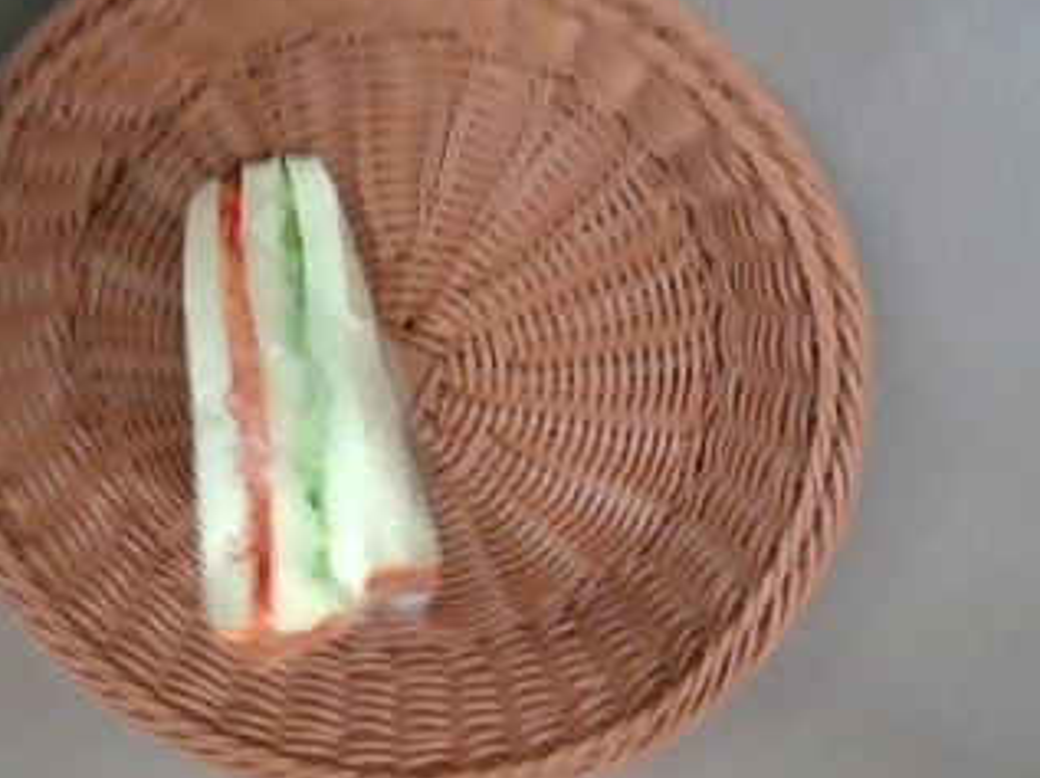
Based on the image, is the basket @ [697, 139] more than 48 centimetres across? no
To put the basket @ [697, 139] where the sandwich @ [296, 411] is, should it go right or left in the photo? left
